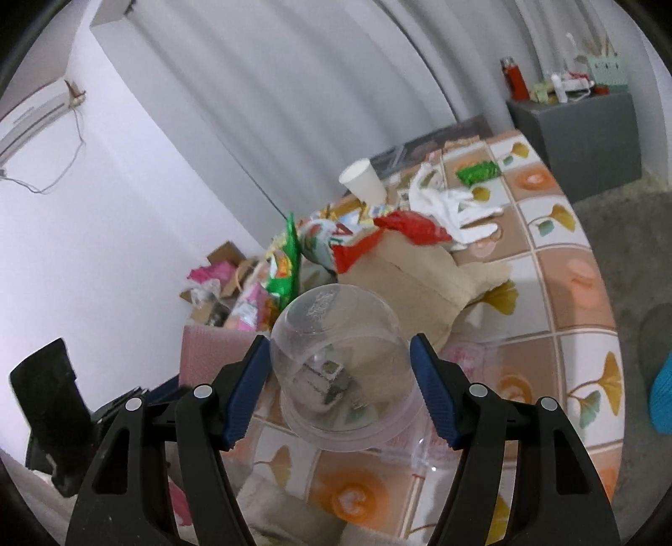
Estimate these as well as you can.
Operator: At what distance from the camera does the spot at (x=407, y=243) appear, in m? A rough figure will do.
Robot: 0.24 m.
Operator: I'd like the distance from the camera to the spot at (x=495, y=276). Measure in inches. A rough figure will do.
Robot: 9 in.
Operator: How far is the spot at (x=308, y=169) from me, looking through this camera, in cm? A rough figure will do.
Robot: 129 cm.
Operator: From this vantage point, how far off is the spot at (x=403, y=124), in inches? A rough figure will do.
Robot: 39 in.
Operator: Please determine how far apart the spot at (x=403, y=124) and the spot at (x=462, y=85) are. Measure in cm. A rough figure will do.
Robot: 34 cm.
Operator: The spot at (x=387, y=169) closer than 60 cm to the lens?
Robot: No.
